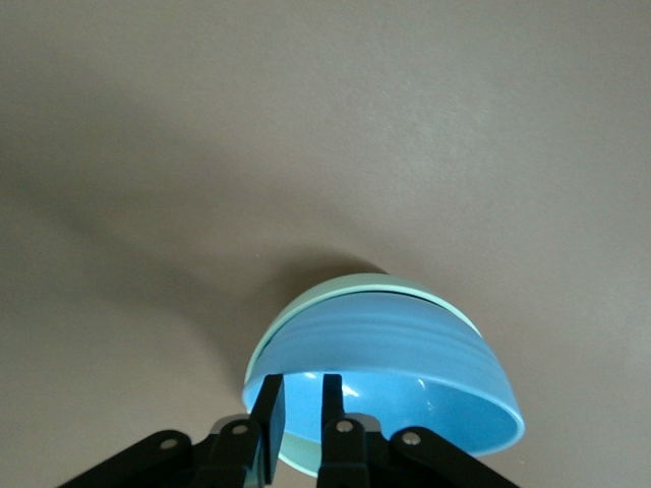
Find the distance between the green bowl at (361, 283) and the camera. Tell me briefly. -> Looks like 20.3 cm.
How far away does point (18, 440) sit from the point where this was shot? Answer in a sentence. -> The camera is 25.5 cm from point (18, 440).
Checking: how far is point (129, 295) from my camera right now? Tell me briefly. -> Somewhere near 23.8 cm.
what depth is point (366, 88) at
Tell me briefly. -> About 22.2 cm from the camera.
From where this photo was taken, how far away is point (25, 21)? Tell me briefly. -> Estimated at 19.3 cm.
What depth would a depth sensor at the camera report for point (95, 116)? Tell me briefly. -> Somewhere near 20.8 cm.
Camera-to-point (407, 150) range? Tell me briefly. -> Depth: 23.5 cm.
